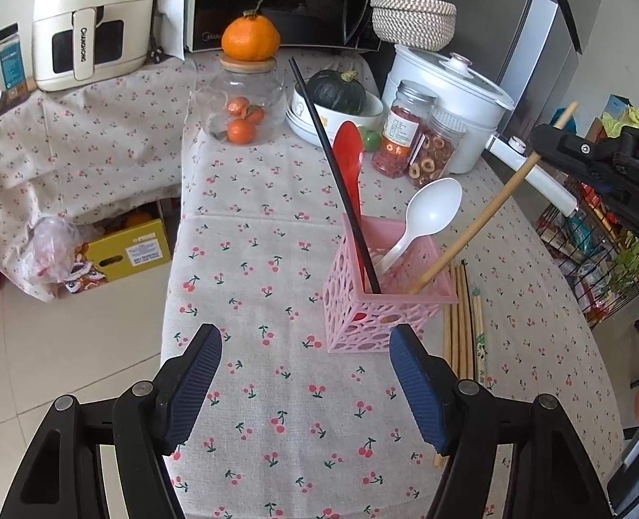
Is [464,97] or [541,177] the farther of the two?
[541,177]

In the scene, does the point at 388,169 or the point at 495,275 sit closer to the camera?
the point at 495,275

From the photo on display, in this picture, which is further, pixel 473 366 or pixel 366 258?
pixel 473 366

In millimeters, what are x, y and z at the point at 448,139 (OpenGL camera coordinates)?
(187, 169, -371)

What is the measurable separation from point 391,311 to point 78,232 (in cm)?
52.5

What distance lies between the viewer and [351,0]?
440 millimetres

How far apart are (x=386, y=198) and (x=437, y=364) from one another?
34.9 cm

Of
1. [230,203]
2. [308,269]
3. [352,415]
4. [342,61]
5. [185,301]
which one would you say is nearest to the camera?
[352,415]

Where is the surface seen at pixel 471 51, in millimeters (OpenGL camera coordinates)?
(396, 526, -545)

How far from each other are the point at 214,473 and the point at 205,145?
16.29 inches

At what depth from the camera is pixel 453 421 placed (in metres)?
0.066

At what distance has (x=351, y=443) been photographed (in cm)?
20.6

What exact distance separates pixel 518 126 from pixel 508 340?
2.227 ft

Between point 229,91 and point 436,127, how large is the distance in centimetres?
29.7

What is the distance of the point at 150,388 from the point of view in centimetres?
6.9

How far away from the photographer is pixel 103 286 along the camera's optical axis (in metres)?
0.534

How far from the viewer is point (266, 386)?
223mm

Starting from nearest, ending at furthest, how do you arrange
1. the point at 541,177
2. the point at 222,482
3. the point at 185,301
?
the point at 222,482
the point at 185,301
the point at 541,177

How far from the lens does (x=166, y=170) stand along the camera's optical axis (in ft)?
1.689

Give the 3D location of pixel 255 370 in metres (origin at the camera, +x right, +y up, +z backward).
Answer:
(-0.053, -0.093, -0.230)

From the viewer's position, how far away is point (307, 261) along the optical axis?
1.020 feet

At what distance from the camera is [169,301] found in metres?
0.253
